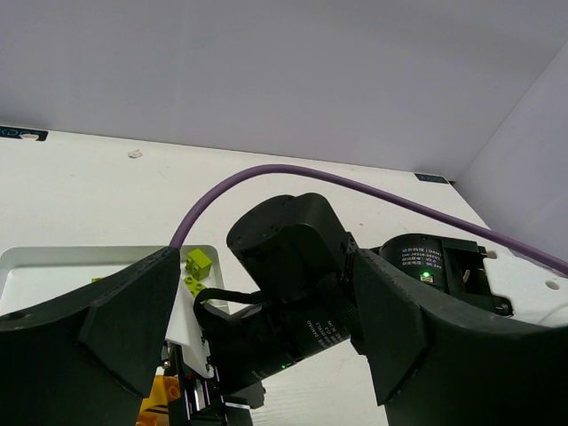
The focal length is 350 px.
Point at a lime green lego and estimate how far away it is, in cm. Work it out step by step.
Pixel: (198, 265)
Edges: (188, 254), (208, 274)
Size in the image = sqrt((208 - 188)**2 + (274 - 254)**2) = 28 px
True size ~ 4.1 cm
Depth = focal length * true size / size in the image = 350 * 4.1 / 28 = 51.2 cm
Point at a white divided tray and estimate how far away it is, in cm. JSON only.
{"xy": [36, 274], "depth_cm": 44.0}
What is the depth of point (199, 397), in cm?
23.5
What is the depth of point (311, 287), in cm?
22.9
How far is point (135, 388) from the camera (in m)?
0.104
